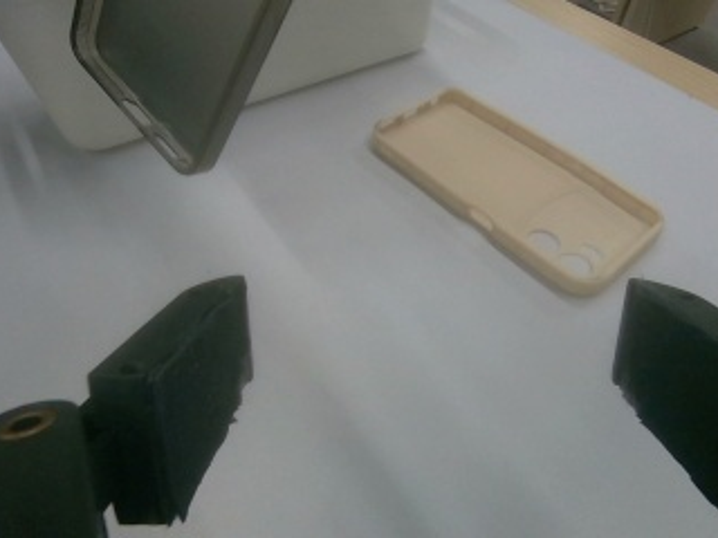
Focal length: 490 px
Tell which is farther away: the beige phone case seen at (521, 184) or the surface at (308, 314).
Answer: The beige phone case seen at (521, 184)
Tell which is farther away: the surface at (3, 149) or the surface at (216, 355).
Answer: The surface at (3, 149)
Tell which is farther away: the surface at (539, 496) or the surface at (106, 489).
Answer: The surface at (539, 496)
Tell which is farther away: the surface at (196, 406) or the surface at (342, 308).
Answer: The surface at (342, 308)
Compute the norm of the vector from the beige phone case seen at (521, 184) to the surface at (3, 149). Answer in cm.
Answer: 31.3 centimeters
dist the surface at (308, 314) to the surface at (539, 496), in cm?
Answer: 12.3 centimeters
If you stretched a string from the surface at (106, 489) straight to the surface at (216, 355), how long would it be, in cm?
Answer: 2.4 centimeters
